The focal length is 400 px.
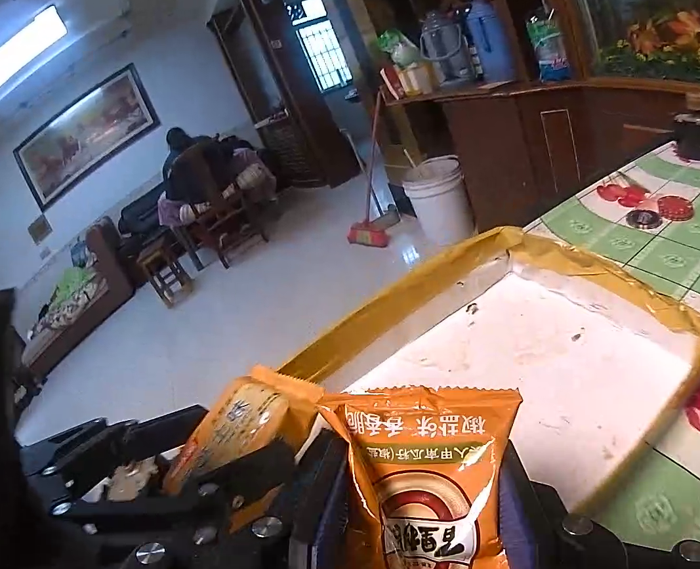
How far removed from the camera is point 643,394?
0.175 m

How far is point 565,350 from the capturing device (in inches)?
8.96

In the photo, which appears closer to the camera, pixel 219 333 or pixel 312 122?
pixel 219 333

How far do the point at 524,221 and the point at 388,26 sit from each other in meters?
1.892

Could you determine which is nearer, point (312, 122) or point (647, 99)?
point (647, 99)

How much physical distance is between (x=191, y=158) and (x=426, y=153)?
5.903 ft

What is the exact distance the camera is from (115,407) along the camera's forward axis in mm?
2187

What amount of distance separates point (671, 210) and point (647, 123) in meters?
1.005

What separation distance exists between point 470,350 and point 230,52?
16.931ft

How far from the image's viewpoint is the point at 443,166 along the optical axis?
1.928m

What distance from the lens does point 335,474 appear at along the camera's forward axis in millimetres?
93

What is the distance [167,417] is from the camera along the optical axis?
0.649 feet

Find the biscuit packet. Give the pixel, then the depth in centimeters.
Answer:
(245, 419), 18.4 centimeters

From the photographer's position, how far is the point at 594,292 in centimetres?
23.4

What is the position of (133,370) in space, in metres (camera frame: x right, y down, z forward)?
(-1.529, 0.525, 2.483)

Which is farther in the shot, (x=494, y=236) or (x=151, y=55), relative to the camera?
(x=151, y=55)

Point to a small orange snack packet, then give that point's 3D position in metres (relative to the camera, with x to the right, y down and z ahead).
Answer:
(428,518), at (0.019, 0.060, 0.091)

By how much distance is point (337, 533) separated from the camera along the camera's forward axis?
0.274 ft

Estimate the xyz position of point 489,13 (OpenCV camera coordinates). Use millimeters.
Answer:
(467, -1069, 1233)
